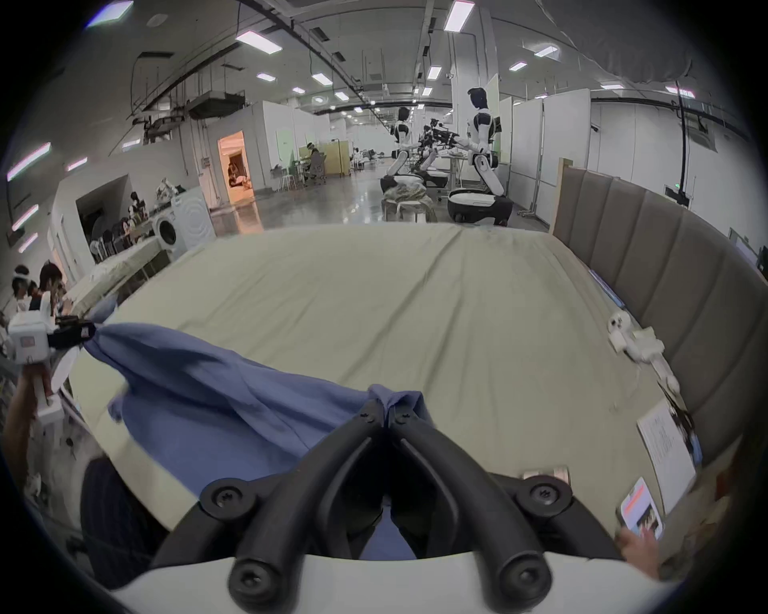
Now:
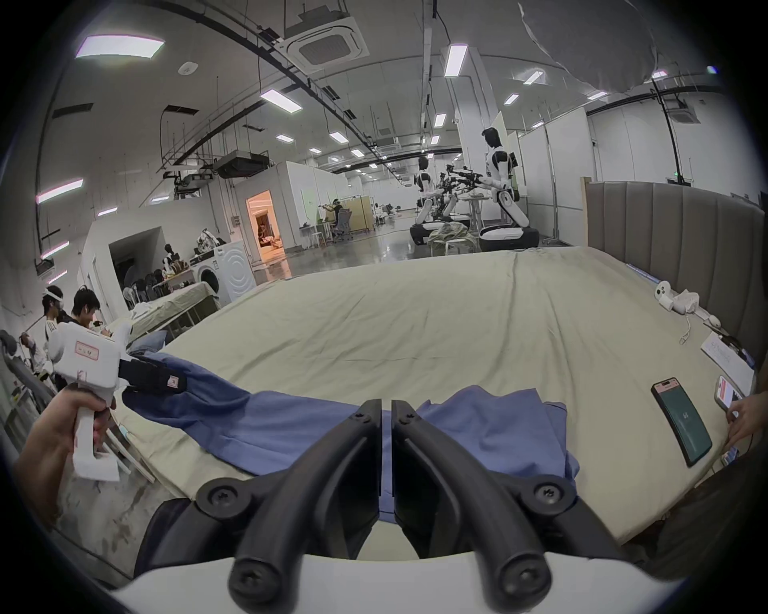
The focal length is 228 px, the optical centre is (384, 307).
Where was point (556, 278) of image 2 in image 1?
[487, 271]
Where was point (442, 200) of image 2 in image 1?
[422, 153]
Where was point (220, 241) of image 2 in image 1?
[179, 190]
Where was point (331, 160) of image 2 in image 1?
[315, 100]
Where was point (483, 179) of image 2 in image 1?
[459, 139]
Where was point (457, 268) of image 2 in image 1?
[383, 241]
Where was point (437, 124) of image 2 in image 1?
[431, 76]
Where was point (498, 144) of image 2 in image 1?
[484, 106]
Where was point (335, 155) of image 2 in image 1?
[320, 96]
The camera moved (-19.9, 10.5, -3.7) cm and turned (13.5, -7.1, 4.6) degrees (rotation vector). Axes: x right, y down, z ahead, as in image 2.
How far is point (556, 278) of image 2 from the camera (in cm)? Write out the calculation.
Match in image 1: (487, 271)
Lens distortion: too large to triangulate
Depth by eye ≈ 59.7 cm
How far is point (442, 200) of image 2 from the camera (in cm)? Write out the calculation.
Match in image 1: (422, 153)
Lens distortion: too large to triangulate
Depth by eye ≈ 476.7 cm
